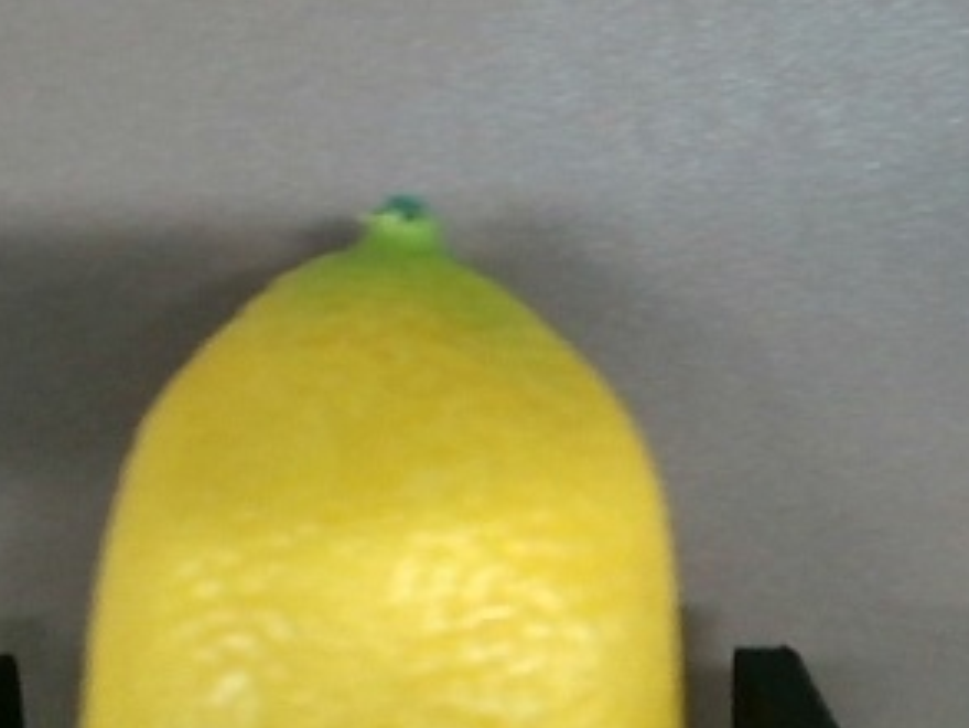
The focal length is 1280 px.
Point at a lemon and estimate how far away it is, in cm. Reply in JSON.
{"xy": [385, 676], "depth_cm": 10.5}
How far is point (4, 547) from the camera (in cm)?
15.8
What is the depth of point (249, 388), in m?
0.121
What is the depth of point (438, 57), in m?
0.159
